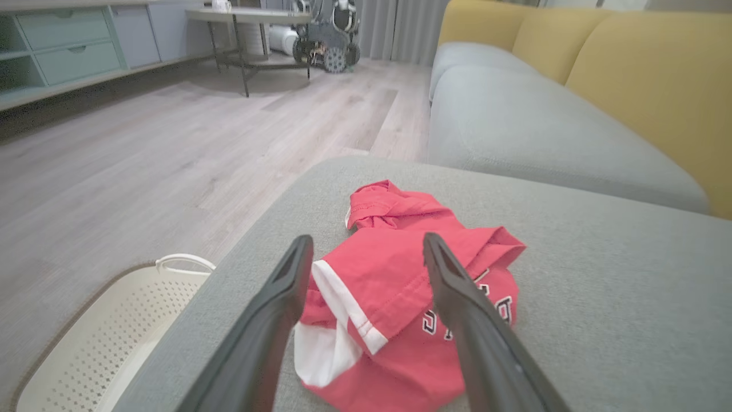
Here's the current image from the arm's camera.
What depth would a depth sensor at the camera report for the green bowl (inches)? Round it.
I can't see the green bowl here.
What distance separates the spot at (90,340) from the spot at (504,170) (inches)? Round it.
Roughly 32 in.
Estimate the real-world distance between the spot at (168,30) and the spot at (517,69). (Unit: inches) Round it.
I'd say 81 in.
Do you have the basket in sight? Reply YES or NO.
YES
